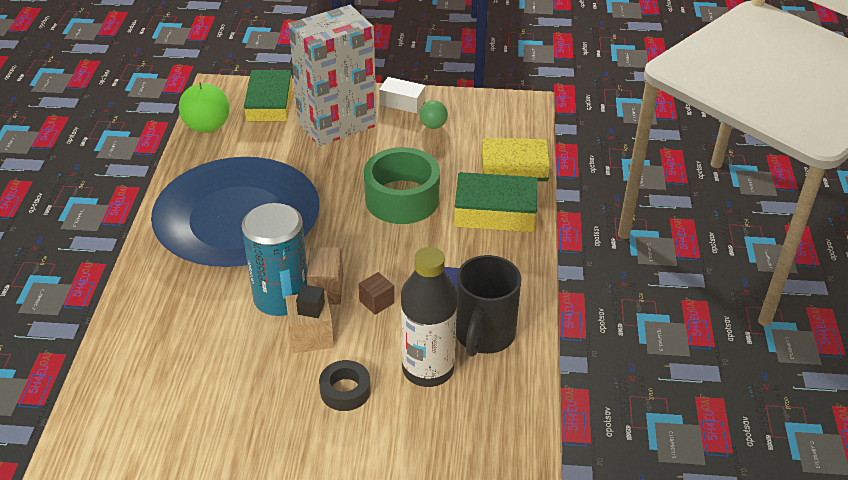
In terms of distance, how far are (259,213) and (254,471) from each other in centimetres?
28.0

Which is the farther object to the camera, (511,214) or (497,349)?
(511,214)

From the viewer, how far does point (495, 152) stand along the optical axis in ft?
4.456

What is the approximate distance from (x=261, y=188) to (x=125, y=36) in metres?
1.890

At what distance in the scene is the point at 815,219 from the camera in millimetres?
2452

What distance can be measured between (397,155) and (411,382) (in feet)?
1.130

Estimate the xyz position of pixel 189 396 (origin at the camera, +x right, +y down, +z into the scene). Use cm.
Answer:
(-25.0, 16.7, 109.5)

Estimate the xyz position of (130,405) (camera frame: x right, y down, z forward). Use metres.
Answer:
(-0.311, 0.175, 1.086)

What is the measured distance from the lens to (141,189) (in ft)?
8.259

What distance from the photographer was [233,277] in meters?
1.227

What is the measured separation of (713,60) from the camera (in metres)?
2.119

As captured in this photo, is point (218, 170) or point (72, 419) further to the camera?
point (218, 170)

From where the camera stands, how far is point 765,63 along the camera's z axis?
211.2cm

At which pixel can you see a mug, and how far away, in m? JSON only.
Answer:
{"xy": [487, 314], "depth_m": 1.098}

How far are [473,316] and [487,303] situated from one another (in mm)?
21

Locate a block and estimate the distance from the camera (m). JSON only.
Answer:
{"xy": [402, 95], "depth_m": 1.459}

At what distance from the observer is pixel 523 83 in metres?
2.861

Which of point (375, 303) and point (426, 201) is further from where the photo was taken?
point (426, 201)

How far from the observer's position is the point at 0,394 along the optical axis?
6.731 feet
